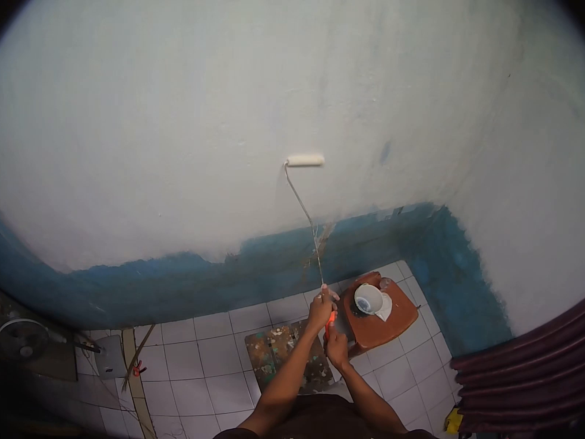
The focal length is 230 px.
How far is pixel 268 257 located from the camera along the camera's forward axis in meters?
1.091

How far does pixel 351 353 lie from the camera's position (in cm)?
114.4

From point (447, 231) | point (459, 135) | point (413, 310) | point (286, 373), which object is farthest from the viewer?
point (447, 231)

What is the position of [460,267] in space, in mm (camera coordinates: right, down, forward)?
(1166, 325, 1217)

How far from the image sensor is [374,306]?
116.9 cm

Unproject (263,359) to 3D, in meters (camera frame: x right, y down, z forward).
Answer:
(-0.117, 0.553, 0.765)

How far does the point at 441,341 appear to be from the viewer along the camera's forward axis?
1.391 m

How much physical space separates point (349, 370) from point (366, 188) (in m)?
0.673

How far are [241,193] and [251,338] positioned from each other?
583mm

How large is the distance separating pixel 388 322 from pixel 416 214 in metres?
0.667

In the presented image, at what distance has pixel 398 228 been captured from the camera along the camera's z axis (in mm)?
1292

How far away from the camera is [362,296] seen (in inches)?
49.96

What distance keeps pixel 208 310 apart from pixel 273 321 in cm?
48.0

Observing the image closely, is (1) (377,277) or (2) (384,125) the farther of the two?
(1) (377,277)

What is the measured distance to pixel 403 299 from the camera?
122.8 centimetres

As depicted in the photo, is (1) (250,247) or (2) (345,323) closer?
(1) (250,247)

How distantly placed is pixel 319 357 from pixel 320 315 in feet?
1.322

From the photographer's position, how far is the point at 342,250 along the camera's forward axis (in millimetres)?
1278

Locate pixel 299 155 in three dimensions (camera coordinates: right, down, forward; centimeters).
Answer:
(2.2, -18.8, 64.1)

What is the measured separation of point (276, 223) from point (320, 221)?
0.206m

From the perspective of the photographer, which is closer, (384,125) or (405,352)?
(384,125)

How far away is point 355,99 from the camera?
1.758ft

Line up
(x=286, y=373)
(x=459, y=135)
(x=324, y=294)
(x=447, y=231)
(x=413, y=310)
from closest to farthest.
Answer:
(x=286, y=373), (x=324, y=294), (x=459, y=135), (x=413, y=310), (x=447, y=231)
